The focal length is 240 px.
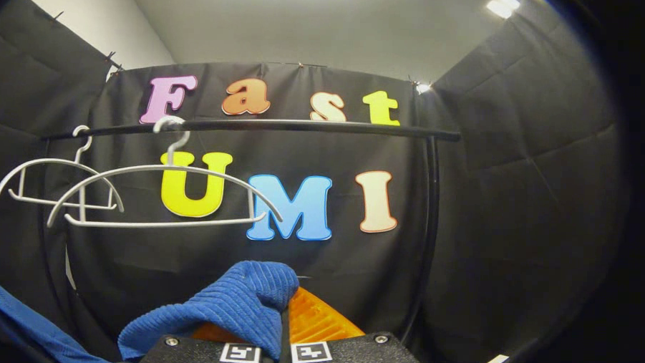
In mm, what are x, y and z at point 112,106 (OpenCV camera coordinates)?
(-1035, -444, 730)

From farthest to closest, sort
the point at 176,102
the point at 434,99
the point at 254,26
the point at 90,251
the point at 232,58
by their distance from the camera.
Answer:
the point at 232,58
the point at 254,26
the point at 434,99
the point at 176,102
the point at 90,251

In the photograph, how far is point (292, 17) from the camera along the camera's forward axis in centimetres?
184.1

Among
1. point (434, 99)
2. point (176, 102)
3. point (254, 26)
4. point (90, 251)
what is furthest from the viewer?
point (254, 26)

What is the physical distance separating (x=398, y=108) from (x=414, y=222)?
659mm

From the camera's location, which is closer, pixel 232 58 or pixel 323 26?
pixel 323 26

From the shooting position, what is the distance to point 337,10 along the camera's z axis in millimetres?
1739

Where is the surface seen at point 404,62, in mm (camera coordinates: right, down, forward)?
(1211, -1793, 2611)

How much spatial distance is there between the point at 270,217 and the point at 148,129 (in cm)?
66.9

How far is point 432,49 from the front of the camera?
2227 mm

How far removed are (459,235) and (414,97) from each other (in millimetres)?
865

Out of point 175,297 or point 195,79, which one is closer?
point 175,297

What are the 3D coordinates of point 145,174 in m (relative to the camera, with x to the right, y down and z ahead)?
(-0.733, -0.031, 0.750)

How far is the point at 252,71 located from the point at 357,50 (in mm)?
2059

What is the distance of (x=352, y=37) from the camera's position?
219.5 centimetres

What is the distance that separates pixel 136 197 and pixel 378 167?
106.8 cm

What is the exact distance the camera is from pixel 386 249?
0.93 m

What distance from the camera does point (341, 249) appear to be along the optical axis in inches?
35.34

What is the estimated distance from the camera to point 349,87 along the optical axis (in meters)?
1.11

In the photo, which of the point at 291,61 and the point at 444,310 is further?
the point at 291,61

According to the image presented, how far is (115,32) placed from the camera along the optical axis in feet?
3.18

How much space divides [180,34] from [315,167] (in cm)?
261.5

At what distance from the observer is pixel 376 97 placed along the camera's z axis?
1.12 m
